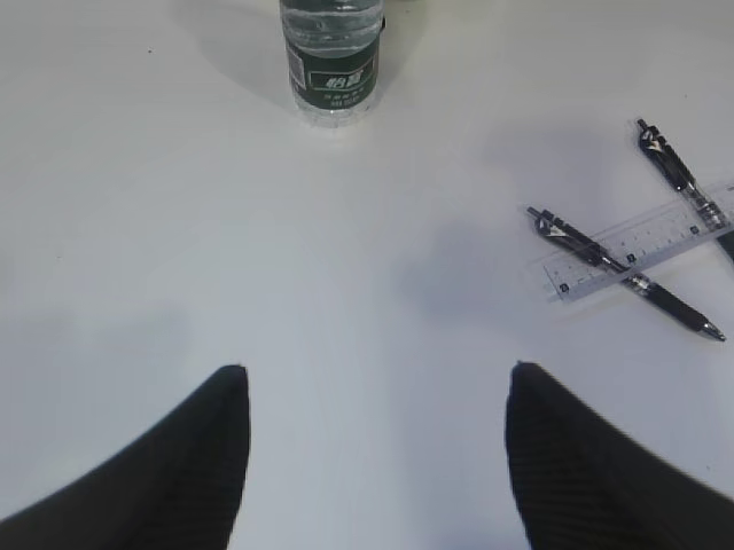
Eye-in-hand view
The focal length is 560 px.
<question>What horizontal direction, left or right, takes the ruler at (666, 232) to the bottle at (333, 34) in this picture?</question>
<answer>Left.</answer>
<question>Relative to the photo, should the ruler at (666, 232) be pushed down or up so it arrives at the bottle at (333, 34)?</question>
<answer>Up.</answer>
